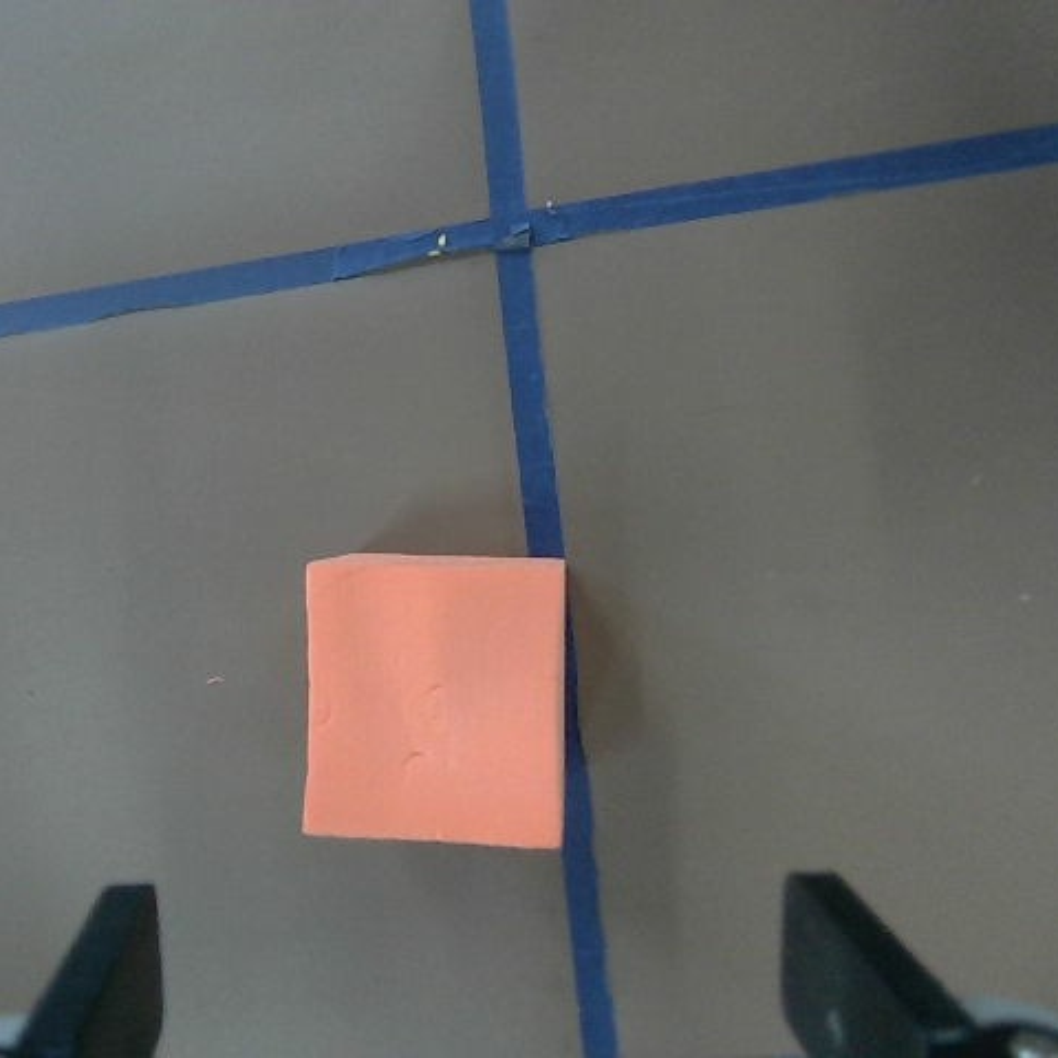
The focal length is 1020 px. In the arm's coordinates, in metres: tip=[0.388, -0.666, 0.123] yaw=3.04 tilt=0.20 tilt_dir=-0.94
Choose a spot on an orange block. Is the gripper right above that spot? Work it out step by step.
Orange block: at (435, 651)
Spot straight below the gripper: (486, 808)
Gap right in the image ~ -0.010 m
Gap up in the image ~ 0.034 m
Image right, in the arm's axes = (cos(yaw), sin(yaw)) = (cos(3.04), sin(3.04)) = (-0.995, 0.101)
Image up, in the arm's axes = (-sin(yaw), cos(yaw)) = (-0.101, -0.995)
Move = gap right * image right + gap up * image up = -0.010 * (-0.995, 0.101) + 0.034 * (-0.101, -0.995) = (0.007, -0.035) m
Goal = tip + move = (0.388, -0.666) + (0.007, -0.035) = (0.395, -0.701) m
Distance to move = sqrt(0.007**2 + (-0.035)**2) = 0.036 m
Lined up (within 0.02 m)? 0.036 >= 0.02, so no
